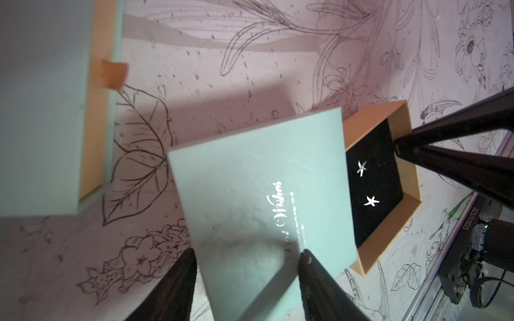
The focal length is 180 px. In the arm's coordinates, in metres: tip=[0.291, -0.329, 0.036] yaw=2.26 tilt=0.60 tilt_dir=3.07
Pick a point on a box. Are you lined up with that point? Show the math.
Box: at (370, 122)
Going straight down, the gripper lands at: (231, 237)
Error right in the image ≈ 0.095 m
Error up in the image ≈ 0.072 m
Image right, in the arm's axes = (cos(yaw), sin(yaw)) = (cos(2.26), sin(2.26)) = (-0.636, 0.772)
Image up, in the arm's axes = (-sin(yaw), cos(yaw)) = (-0.772, -0.636)
Move = error right × image right + error up × image up = 0.095 × (-0.636, 0.772) + 0.072 × (-0.772, -0.636) = (-0.116, 0.028) m
Goal = tip + move = (0.291, -0.329) + (-0.116, 0.028) = (0.175, -0.301) m
Length of the move = √((-0.116)² + 0.028²) = 0.119 m
Lined up (within 0.02 m)? 0.119 ≥ 0.02, so no
